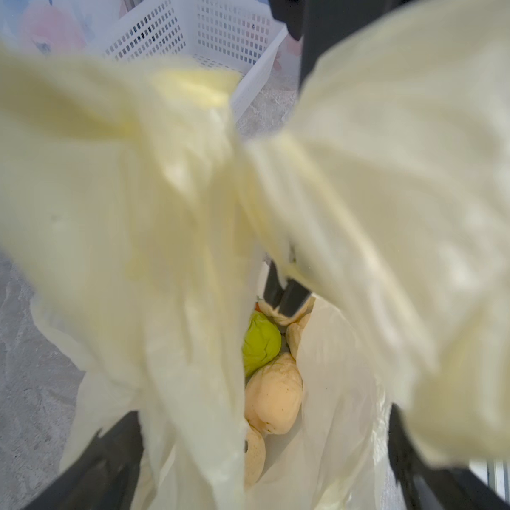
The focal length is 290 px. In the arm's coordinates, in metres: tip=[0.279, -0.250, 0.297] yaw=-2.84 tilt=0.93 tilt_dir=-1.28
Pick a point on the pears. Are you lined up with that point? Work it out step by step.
Pears: at (274, 400)
Where the gripper would land if lowered vertically: (266, 413)
Error right in the image ≈ 0.009 m
Error up in the image ≈ 0.011 m
Image right, in the arm's axes = (cos(yaw), sin(yaw)) = (cos(-2.84), sin(-2.84)) = (-0.955, -0.297)
Image up, in the arm's axes = (-sin(yaw), cos(yaw)) = (0.297, -0.955)
Move = error right * image right + error up * image up = 0.009 * (-0.955, -0.297) + 0.011 * (0.297, -0.955) = (-0.005, -0.013) m
Goal = tip + move = (0.279, -0.250) + (-0.005, -0.013) = (0.274, -0.263) m
Length of the move = sqrt((-0.005)^2 + (-0.013)^2) = 0.014 m
Lined up (within 0.02 m)? 0.014 < 0.02, so yes
